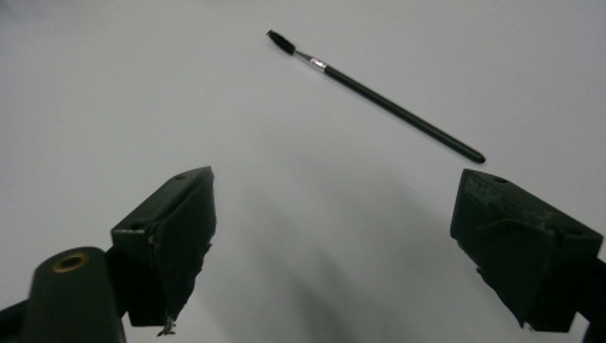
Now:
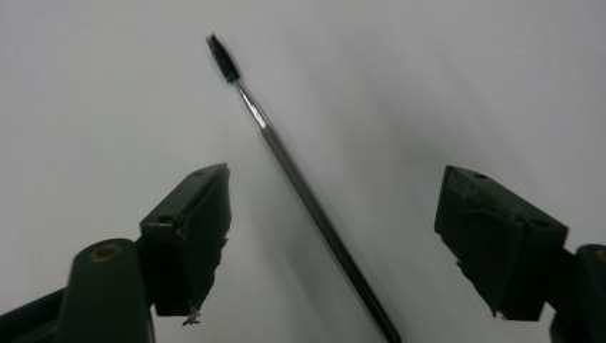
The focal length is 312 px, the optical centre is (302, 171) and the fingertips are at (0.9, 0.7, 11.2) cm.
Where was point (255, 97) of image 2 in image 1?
[311, 55]
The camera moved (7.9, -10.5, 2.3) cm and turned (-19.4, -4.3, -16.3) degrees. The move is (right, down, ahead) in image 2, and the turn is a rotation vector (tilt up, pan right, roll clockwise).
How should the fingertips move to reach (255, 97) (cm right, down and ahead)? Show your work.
Same point in image 1: (311, 55)
Lens distortion: small
With the camera's turn undone = (311, 55) rotated by (19.4, 4.3, 16.3) degrees = (396, -76)
Disparity in y = -76 − 97 = -173 px
Pixels from centre = -76 − 171 = -247 px
Depth = (focal length × move down − pixels from centre × move ahead) ÷ disparity = (312 × (-10.5) − (-247) × 2.3) ÷ (-173) = (-3276 − (-568.1)) ÷ (-173) = -2707.9 ÷ (-173) = 15.7 cm
Right of the camera = (x − centre x) × depth ÷ focal length = (255 − 302) × 15.7 ÷ 312 = -2.4 cm
Down from the camera = (y − centre y) × depth ÷ focal length = (97 − 171) × 15.7 ÷ 312 = -3.7 cm
From the fingertips = (right, down, depth) − fingertips = (-2.4, -3.7, 15.7) − (0.9, 0.7, 11.2) = (-3.3, -4.4, 4.5) cm
Between the fingers? no
